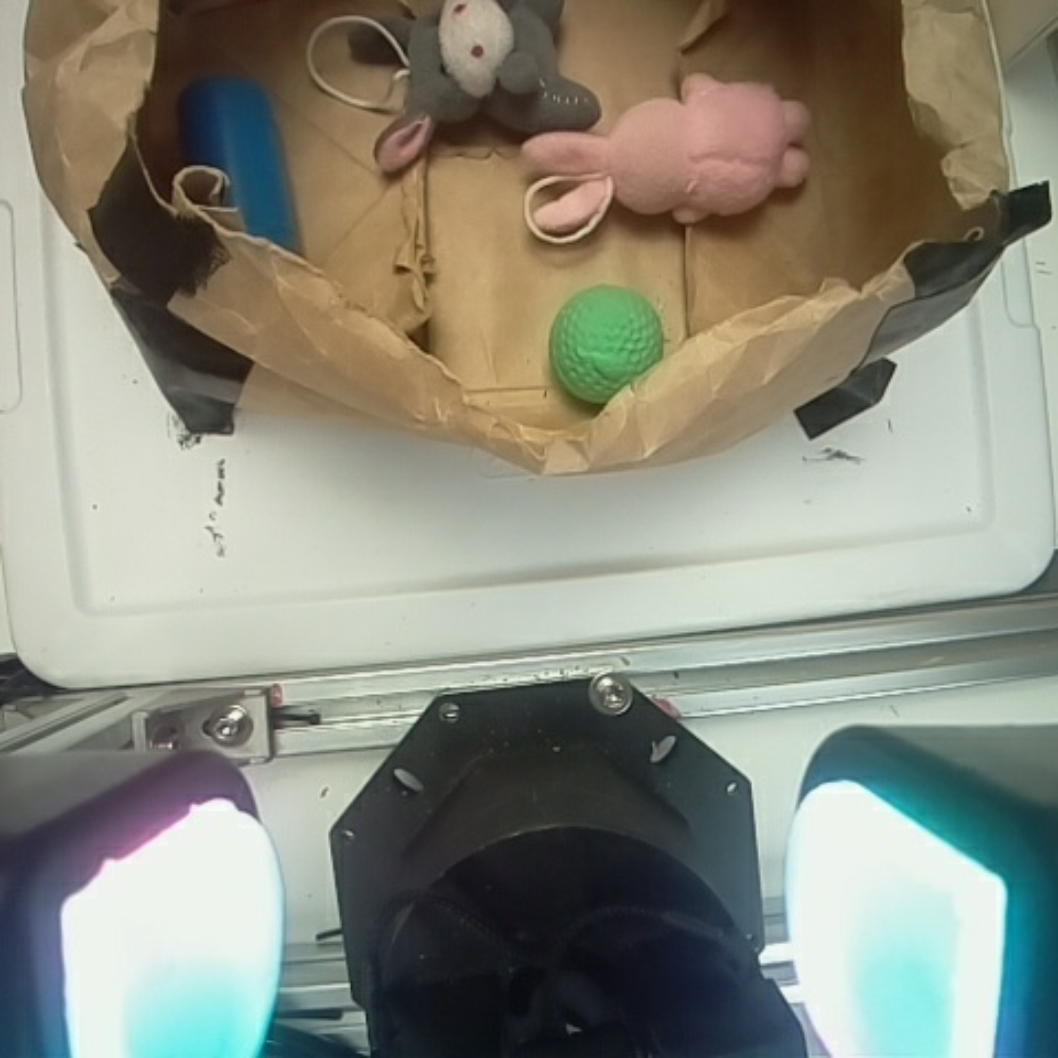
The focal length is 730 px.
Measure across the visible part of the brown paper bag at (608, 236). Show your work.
Actual size ~ 21.3 cm
Edge pixels: (76, 236), (1017, 236)
Size in the image = 1017 - 76 = 941 px
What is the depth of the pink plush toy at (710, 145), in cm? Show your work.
Actual size ~ 9.7 cm
Edge pixels: (539, 181), (808, 125)
Size in the image = sqrt((808 - 539)**2 + (181 - 125)**2) = 275 px
Distance = focal length * actual size / size in the image = 730 * 9.7 / 275 = 25.7 cm
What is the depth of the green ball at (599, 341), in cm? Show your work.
Actual size ~ 4.1 cm
Edge pixels: (556, 374), (650, 304)
Size in the image = sqrt((650 - 556)**2 + (374 - 304)**2) = 117 px
Distance = focal length * actual size / size in the image = 730 * 4.1 / 117 = 25.6 cm
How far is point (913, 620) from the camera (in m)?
0.28
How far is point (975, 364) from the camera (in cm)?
29.0
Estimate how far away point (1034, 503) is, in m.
0.29
